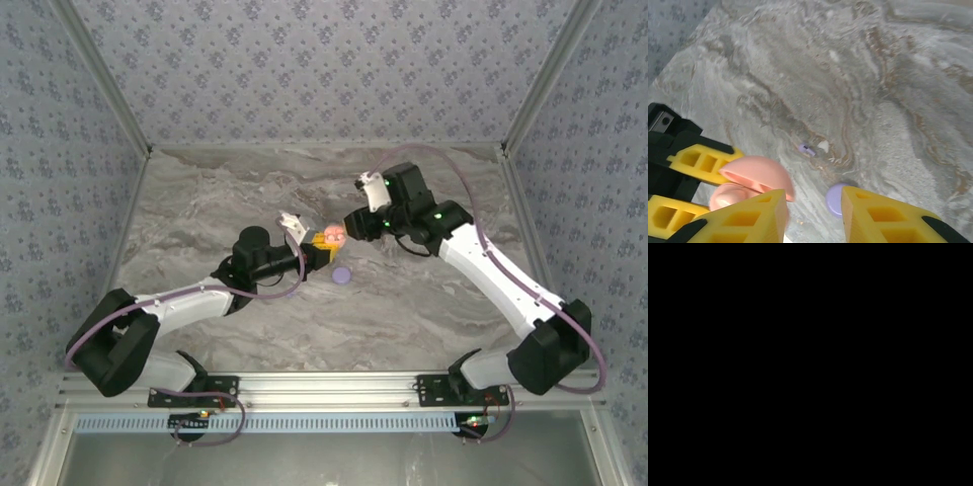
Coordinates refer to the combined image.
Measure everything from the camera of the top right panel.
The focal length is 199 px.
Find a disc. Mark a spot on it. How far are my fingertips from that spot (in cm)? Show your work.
Where the fingertips would meet: pixel (813, 196), depth ≈ 9.4 cm
Disc: pixel (834, 199), depth ≈ 28.5 cm
Ahead = object depth - fingertip depth = 28.5 - 9.4 = 19.1 cm
Right of the fingertips ≈ 3.2 cm
Down from the fingertips ≈ 7.7 cm
Total distance = sqrt(ahead^2 + right^2 + down^2) = sqrt(19.1^2 + 3.2^2 + 7.7^2) = 20.8 cm
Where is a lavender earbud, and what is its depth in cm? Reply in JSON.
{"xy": [806, 150], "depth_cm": 33.4}
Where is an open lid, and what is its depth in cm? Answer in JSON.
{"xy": [757, 174], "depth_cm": 11.1}
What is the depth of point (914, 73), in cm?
32.7
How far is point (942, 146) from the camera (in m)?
0.28
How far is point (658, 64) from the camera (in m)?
0.59
